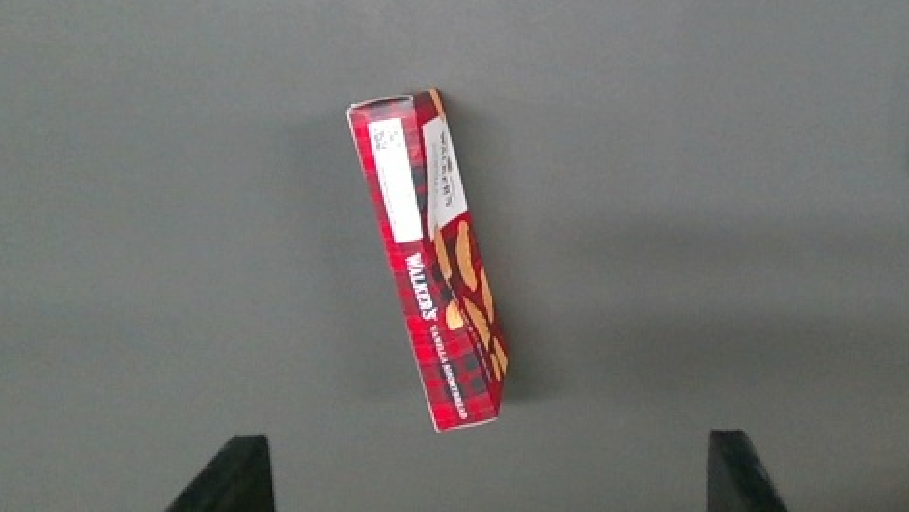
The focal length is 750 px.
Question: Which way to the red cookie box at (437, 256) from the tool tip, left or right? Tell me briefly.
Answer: Left for the red cookie box at (437, 256).

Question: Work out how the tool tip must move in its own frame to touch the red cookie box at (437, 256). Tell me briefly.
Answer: You'd move 2.0 inches left, 1.4 inches down and 12.0 inches forward.

